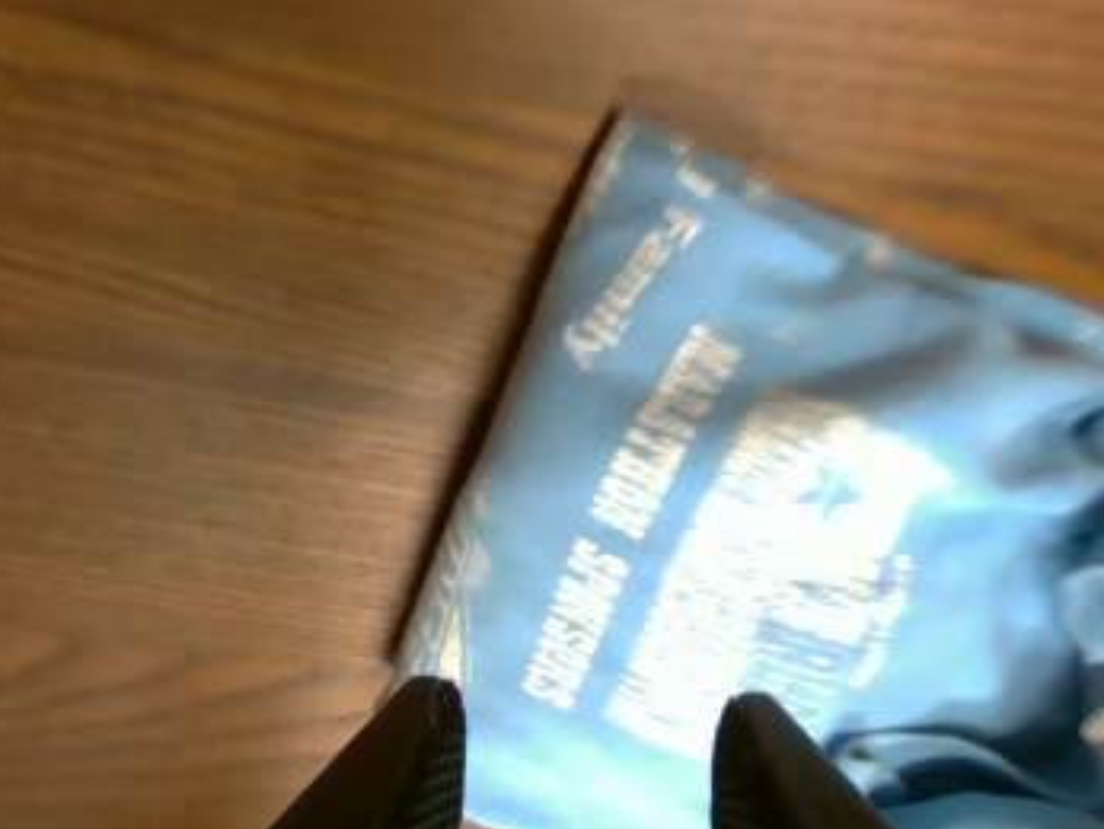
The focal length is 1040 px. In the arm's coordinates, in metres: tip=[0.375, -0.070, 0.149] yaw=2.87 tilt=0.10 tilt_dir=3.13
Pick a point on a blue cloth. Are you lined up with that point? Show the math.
Blue cloth: pixel (866, 489)
Going straight down, the gripper lands at: (528, 230)
Error right in the image ≈ 0.070 m
Error up in the image ≈ -0.048 m
Image right, in the arm's axes = (cos(yaw), sin(yaw)) = (cos(2.87), sin(2.87)) = (-0.963, 0.268)
Image up, in the arm's axes = (-sin(yaw), cos(yaw)) = (-0.268, -0.963)
Move = error right × image right + error up × image up = 0.070 × (-0.963, 0.268) + (-0.048) × (-0.268, -0.963) = (-0.055, 0.065) m
Target = tip + move = (0.375, -0.070) + (-0.055, 0.065) = (0.320, -0.005) m
Distance to move = √((-0.055)² + 0.065²) = 0.085 m
Lined up (within 0.02 m)? 0.085 ≥ 0.02, so no
